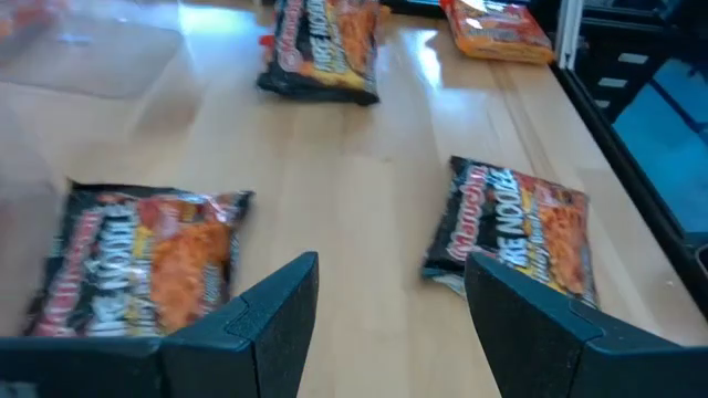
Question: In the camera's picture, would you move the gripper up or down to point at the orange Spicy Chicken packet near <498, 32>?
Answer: up

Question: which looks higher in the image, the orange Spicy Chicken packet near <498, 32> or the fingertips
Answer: the orange Spicy Chicken packet near <498, 32>

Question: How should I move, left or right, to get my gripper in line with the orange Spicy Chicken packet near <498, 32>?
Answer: right

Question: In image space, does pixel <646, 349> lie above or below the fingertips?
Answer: below

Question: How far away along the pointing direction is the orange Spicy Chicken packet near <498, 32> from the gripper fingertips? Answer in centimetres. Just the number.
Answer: 40.0

